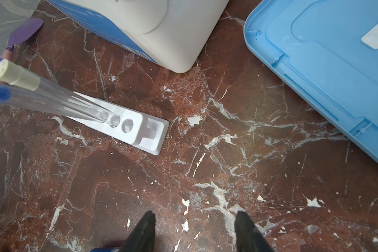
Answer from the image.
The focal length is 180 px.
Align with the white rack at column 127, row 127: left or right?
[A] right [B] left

B

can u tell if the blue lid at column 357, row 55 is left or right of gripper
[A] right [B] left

A

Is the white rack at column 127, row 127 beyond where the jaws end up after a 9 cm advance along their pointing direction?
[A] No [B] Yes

B

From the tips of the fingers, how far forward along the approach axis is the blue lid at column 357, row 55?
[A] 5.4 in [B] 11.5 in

A

